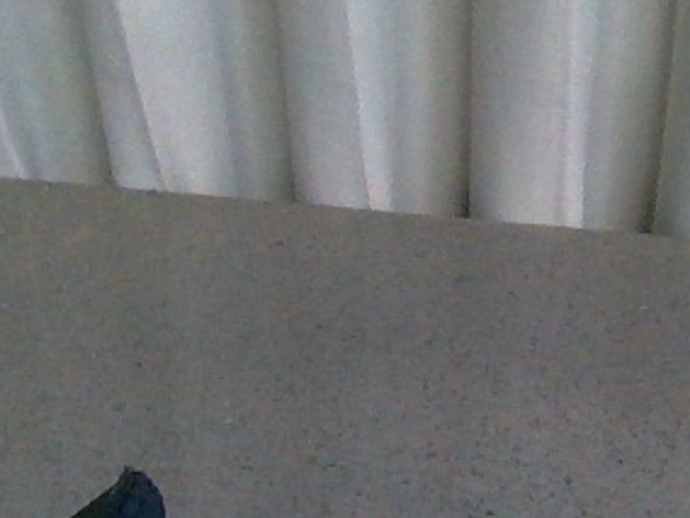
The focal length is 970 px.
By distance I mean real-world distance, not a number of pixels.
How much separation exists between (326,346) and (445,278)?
4.41 inches

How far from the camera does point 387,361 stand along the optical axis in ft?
1.841

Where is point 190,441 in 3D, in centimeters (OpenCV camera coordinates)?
(-7.7, 9.3, 50.3)

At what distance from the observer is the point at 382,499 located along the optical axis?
1.493 ft

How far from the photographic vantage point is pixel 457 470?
47.0 cm

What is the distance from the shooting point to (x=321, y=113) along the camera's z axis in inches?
27.80

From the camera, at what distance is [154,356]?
579mm

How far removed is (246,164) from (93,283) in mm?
169

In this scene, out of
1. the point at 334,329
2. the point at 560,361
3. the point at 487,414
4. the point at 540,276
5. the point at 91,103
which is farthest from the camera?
the point at 91,103

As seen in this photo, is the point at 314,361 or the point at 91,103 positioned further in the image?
the point at 91,103

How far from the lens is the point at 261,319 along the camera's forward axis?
2.005ft

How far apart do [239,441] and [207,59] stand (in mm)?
331

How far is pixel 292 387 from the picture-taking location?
54.1 centimetres

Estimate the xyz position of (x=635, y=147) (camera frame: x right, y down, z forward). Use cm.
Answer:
(20.9, -8.0, 68.4)

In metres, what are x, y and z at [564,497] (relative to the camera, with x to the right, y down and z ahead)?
(0.104, 0.113, 0.447)

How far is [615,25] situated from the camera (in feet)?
2.094

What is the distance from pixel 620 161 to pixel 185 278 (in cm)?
31.8

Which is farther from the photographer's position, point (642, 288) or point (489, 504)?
point (642, 288)

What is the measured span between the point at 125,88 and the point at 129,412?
288mm

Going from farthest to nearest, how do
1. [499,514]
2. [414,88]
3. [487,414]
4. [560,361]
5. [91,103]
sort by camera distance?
1. [91,103]
2. [414,88]
3. [560,361]
4. [487,414]
5. [499,514]

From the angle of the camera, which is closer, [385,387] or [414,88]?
[385,387]

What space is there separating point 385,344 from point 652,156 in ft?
0.840

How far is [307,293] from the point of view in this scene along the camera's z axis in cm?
63.8
